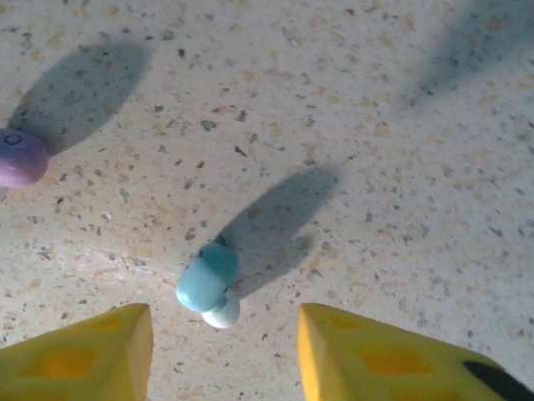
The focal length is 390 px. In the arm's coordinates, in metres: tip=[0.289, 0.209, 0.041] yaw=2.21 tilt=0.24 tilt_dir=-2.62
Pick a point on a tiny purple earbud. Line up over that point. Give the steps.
Tiny purple earbud: at (2, 160)
Spot straight below the gripper: (222, 287)
Error right in the image ≈ -0.056 m
Error up in the image ≈ 0.038 m
Image right, in the arm's axes = (cos(yaw), sin(yaw)) = (cos(2.21), sin(2.21)) = (-0.597, 0.803)
Image up, in the arm's axes = (-sin(yaw), cos(yaw)) = (-0.803, -0.597)
Move = error right × image right + error up × image up = -0.056 × (-0.597, 0.803) + 0.038 × (-0.803, -0.597) = (0.003, -0.068) m
Target = tip + move = (0.289, 0.209) + (0.003, -0.068) = (0.292, 0.141) m
Length of the move = √(0.003² + (-0.068)²) = 0.068 m
Lined up before moving (within 0.02 m)? 0.068 ≥ 0.02, so no
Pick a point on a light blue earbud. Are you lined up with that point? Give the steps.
Light blue earbud: at (204, 282)
Spot straight below the gripper: (222, 287)
Error right in the image ≈ -0.005 m
Error up in the image ≈ 0.001 m
Image right, in the arm's axes = (cos(yaw), sin(yaw)) = (cos(2.21), sin(2.21)) = (-0.597, 0.803)
Image up, in the arm's axes = (-sin(yaw), cos(yaw)) = (-0.803, -0.597)
Move = error right × image right + error up × image up = -0.005 × (-0.597, 0.803) + 0.001 × (-0.803, -0.597) = (0.002, -0.005) m
Target = tip + move = (0.289, 0.209) + (0.002, -0.005) = (0.291, 0.204) m
Length of the move = √(0.002² + (-0.005)²) = 0.005 m
Lined up (within 0.02 m)? 0.005 < 0.02, so yes
